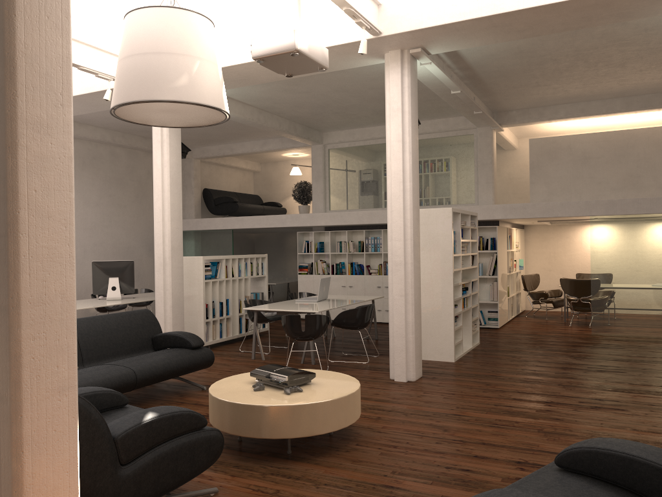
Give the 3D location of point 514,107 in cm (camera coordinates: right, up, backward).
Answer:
(441, 339, -1380)

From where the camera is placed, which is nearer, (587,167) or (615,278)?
(615,278)

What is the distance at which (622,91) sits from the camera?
12485 mm

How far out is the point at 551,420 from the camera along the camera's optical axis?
6.64 metres

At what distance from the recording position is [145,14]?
634 centimetres

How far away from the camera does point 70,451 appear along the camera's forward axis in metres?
3.23

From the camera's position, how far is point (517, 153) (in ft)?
58.5

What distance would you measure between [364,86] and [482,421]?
7.46m

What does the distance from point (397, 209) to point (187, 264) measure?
500 centimetres

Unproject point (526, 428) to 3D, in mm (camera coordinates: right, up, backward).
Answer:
(2173, -1993, -6371)

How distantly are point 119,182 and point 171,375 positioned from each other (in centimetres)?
1007

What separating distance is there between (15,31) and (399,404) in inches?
235

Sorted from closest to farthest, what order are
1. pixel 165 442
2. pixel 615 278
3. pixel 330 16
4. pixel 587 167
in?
1. pixel 165 442
2. pixel 330 16
3. pixel 615 278
4. pixel 587 167

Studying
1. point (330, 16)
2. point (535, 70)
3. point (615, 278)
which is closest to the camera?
point (330, 16)

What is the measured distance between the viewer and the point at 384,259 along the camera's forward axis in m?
15.2

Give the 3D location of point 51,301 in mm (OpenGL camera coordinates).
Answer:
(-1530, -288, -3137)

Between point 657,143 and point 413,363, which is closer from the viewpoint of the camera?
point 413,363

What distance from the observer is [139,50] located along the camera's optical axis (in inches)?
248

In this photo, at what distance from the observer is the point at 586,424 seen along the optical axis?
21.2 feet

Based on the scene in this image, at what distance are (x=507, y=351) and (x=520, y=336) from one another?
1.95 meters

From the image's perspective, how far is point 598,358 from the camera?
10117mm

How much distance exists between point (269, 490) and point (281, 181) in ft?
57.5

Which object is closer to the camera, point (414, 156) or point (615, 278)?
point (414, 156)
